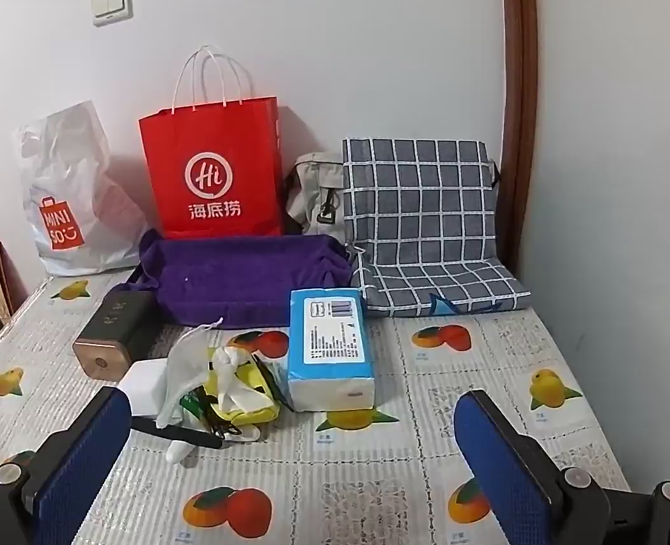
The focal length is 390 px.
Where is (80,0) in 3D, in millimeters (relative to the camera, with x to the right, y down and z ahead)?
(-496, -564, 534)

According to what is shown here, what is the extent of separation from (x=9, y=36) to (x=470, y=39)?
39.30 inches

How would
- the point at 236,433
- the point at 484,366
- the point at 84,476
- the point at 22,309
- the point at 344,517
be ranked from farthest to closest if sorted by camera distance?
the point at 22,309, the point at 484,366, the point at 236,433, the point at 344,517, the point at 84,476

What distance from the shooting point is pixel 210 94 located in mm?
680

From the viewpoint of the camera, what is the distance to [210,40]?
0.627 metres

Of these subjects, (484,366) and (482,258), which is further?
(482,258)

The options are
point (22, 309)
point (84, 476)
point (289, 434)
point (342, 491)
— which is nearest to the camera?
point (84, 476)

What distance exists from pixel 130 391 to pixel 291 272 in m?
0.345

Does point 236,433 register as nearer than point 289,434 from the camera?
Yes

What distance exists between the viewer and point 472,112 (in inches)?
28.93

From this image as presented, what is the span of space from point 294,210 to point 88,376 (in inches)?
17.67

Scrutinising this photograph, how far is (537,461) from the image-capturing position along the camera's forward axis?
74 millimetres

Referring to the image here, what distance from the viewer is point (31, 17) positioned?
0.524 metres

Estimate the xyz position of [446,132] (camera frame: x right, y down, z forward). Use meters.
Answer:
(0.234, -0.285, 0.755)

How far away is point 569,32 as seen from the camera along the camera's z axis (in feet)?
1.657

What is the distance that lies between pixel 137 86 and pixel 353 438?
28.73 inches

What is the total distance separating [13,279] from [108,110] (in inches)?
22.99

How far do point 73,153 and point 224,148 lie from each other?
263 mm

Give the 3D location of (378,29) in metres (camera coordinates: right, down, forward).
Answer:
(0.094, -0.459, 0.644)

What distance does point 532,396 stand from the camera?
41.8 cm

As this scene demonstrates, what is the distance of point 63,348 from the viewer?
48.2cm

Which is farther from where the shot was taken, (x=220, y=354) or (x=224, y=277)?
(x=224, y=277)

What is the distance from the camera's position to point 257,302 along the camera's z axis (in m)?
0.530
